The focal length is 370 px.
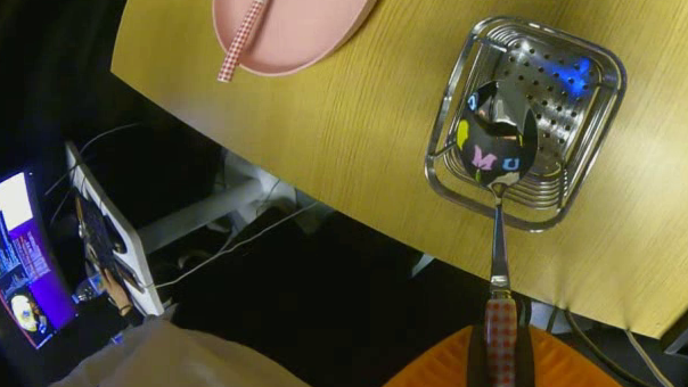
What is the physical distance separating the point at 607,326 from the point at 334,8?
43.1cm

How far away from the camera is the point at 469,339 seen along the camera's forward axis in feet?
0.398

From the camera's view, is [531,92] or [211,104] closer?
[531,92]

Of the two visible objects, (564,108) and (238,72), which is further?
(238,72)

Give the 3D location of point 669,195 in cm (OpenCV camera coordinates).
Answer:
(22.2, 0.2, 18.7)

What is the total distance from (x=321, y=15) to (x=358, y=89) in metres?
0.083

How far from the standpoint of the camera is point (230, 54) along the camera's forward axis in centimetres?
31.7

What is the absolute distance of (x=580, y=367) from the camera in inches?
3.41

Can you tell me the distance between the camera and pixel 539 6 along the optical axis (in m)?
0.198

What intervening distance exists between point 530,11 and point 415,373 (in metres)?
0.251

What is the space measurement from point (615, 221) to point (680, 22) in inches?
7.03

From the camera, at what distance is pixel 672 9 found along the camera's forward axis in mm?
144

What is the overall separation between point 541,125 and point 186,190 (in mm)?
1580

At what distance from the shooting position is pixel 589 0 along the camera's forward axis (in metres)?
0.177

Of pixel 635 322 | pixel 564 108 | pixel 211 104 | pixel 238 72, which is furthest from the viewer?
pixel 211 104

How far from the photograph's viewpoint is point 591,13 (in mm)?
179

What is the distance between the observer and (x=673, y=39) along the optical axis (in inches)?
5.95

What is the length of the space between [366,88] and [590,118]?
17.7 cm

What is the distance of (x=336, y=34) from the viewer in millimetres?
282

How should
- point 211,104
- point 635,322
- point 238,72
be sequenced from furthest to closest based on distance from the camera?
point 211,104 > point 238,72 > point 635,322

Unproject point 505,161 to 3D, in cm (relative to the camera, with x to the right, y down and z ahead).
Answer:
(7.0, -1.7, 15.3)

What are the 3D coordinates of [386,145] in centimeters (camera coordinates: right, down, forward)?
(3.4, -4.5, 30.5)
